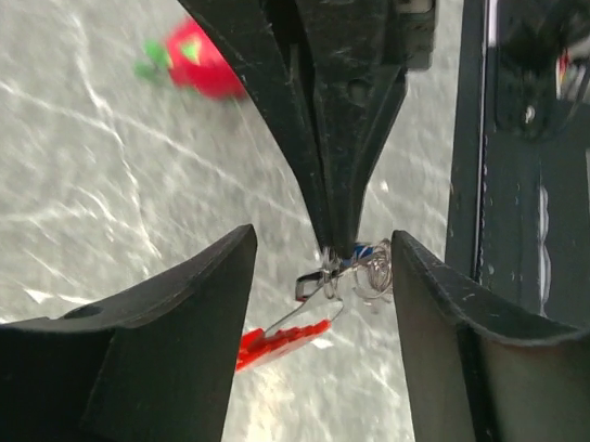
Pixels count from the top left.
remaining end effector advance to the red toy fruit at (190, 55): 29.5 cm
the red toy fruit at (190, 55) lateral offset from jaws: left 15.0 cm
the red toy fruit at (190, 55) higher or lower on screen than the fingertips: higher
